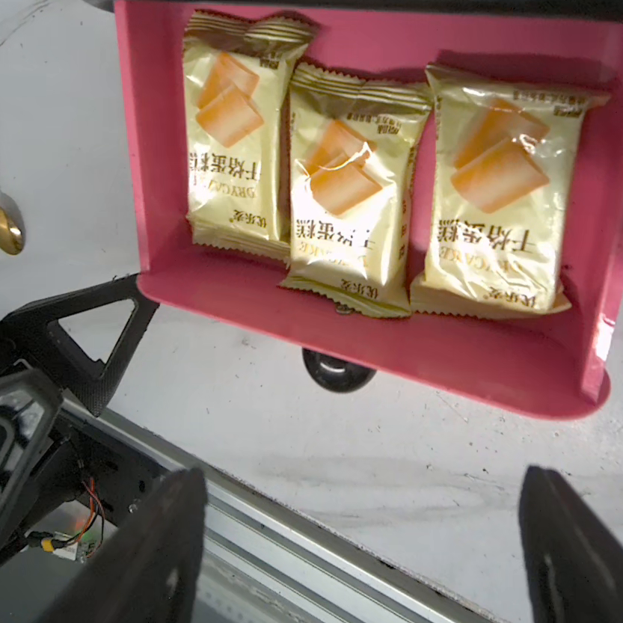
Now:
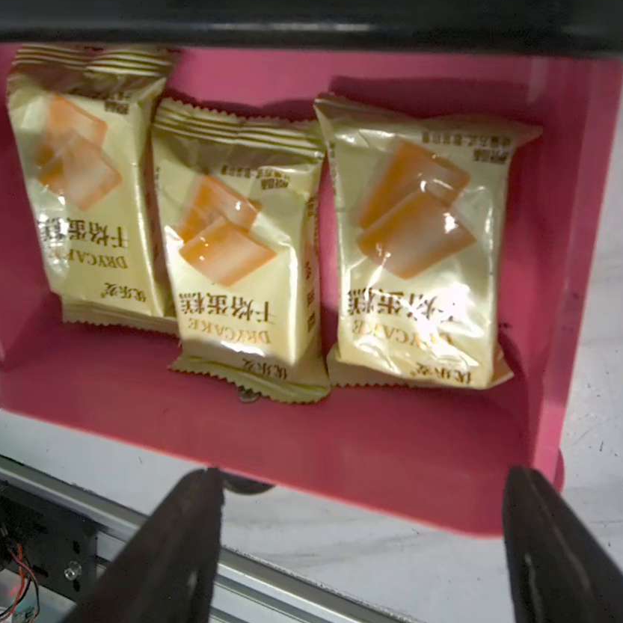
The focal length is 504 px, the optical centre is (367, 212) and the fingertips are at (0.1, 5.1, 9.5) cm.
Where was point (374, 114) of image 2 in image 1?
[474, 77]
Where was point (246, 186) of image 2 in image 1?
[366, 129]
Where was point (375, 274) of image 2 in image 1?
[462, 207]
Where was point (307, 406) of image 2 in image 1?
[392, 321]
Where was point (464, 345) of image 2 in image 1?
[531, 273]
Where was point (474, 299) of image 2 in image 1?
[543, 233]
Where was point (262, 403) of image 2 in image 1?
[354, 316]
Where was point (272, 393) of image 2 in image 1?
[363, 310]
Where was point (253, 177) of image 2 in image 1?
[373, 122]
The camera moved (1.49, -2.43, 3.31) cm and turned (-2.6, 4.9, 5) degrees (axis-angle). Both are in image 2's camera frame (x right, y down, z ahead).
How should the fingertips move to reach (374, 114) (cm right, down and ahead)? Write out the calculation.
Match in image 1: (474, 77)
Lens distortion: small, but non-square pixels can throw off triangulation
Estimated depth ≈ 12.9 cm
Right of the camera = (x − centre x) × depth / focal length = (374 − 367) × 12.9 / 504 = 0.2 cm
Down from the camera = (y − centre y) × depth / focal length = (114 − 212) × 12.9 / 504 = -2.5 cm
Offset = (right, down, depth) − fingertips = (0.2, -2.5, 12.9) − (0.1, 5.1, 9.5) = (0.1, -7.6, 3.4) cm
Would the fingertips close on that exact spot? no
